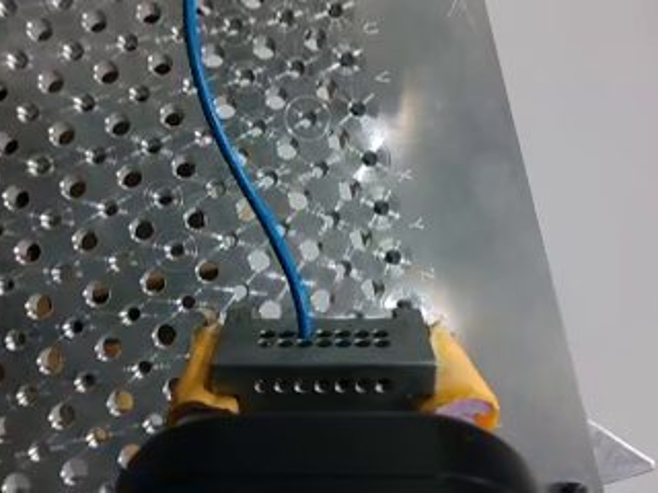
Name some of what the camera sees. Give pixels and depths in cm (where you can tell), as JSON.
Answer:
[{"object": "black connector", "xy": [325, 360], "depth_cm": 10.8}, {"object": "blue cable", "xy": [256, 206]}]

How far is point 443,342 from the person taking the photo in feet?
0.410

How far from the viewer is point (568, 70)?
26.5 centimetres

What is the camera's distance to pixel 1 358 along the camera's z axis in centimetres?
21.5

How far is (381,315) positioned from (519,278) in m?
0.058

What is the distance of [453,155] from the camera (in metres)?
0.248

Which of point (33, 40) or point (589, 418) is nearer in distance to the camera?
point (33, 40)

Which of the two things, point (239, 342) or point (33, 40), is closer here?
point (239, 342)

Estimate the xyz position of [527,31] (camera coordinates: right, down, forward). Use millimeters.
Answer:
(82, -89, 262)

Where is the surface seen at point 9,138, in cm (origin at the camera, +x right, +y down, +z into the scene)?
(-11.6, -3.9, 22.3)

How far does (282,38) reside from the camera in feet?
0.795

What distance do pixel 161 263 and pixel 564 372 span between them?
0.531 feet

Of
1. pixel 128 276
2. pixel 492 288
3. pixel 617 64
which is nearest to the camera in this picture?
pixel 128 276

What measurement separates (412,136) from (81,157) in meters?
0.126

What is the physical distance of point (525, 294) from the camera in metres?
0.247

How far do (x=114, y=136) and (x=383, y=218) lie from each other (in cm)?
10.6

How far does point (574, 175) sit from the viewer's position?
0.262m

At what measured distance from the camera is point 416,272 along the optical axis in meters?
0.241
